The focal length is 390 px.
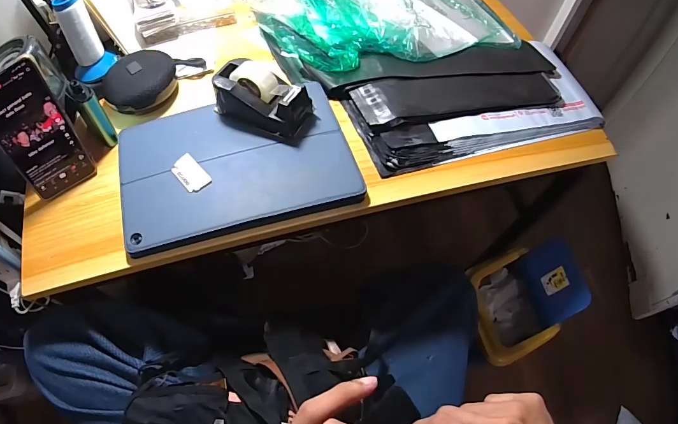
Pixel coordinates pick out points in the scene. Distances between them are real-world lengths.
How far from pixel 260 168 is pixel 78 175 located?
0.680ft

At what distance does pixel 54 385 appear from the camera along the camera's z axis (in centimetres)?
32.5

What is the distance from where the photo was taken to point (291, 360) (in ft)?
1.204

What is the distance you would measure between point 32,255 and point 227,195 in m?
0.229

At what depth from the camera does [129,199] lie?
352 mm

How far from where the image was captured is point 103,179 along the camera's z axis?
37.4 centimetres

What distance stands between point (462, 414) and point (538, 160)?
36.2cm

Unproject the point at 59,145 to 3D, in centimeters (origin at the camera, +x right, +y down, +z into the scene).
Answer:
(-28.3, -8.0, 32.6)

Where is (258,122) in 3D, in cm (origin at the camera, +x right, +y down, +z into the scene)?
(-8.1, -9.4, 39.4)

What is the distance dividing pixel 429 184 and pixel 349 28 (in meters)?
0.222

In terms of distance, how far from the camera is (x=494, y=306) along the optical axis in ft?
2.491

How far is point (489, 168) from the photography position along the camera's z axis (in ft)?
1.436

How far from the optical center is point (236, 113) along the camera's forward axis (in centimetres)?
39.4

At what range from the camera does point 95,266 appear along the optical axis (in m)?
0.326

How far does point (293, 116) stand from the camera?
1.265 feet

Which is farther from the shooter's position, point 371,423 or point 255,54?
point 255,54

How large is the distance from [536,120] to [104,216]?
21.05 inches

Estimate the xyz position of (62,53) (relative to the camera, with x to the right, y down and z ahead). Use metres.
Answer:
(-0.364, -0.237, 0.408)

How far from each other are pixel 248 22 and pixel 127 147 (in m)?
0.269
